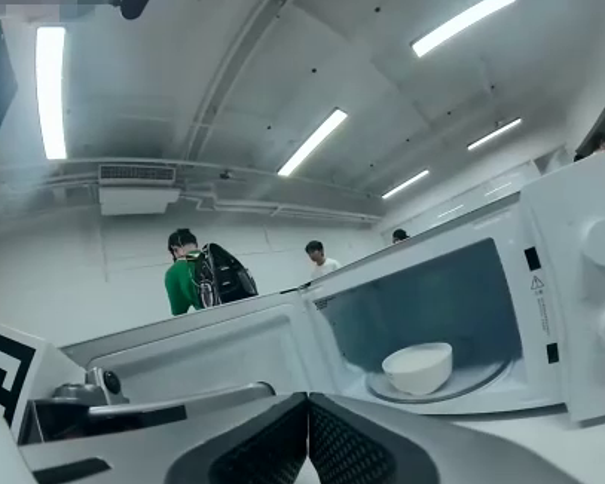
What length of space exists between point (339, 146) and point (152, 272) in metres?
3.772

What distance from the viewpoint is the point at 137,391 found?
180 mm

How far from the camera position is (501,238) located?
0.185 m

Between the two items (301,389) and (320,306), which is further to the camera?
(320,306)

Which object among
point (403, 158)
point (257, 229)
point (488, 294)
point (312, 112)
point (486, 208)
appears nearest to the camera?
point (486, 208)

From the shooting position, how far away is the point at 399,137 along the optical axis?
433.1 centimetres

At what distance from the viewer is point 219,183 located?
344.9 centimetres

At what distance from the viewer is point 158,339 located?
217 millimetres

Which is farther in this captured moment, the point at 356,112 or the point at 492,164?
the point at 492,164

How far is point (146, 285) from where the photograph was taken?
257.7 cm

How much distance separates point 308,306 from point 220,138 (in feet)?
11.281

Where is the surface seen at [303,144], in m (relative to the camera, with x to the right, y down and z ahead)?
(0.016, -1.254, 2.859)

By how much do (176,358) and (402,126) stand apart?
16.361ft

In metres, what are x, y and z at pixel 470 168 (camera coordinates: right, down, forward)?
(3.770, -1.841, 4.434)

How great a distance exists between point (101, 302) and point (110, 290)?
18.7 centimetres

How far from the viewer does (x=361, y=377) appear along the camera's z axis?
14.06 inches

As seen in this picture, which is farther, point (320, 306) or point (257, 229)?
point (257, 229)

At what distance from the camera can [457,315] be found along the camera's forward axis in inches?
16.16

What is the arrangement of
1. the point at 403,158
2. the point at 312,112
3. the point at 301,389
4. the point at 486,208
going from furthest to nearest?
the point at 403,158 → the point at 312,112 → the point at 301,389 → the point at 486,208

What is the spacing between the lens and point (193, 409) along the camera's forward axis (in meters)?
0.082

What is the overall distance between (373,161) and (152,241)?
459.0 cm

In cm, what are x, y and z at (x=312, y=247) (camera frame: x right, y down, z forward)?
(12.3, 5.8, 266.4)

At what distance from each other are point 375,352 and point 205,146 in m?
3.532
